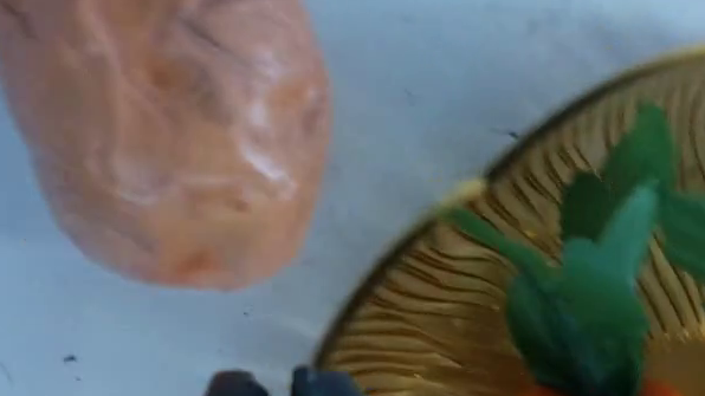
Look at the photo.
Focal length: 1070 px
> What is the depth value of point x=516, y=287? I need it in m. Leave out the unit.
0.245
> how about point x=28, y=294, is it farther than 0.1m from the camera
Yes
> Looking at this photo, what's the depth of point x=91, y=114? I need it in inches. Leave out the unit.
7.5
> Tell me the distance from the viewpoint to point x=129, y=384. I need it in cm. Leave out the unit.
25.3
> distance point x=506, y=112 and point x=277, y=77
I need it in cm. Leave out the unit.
9.0
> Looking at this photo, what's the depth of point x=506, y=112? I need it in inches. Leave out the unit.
10.6
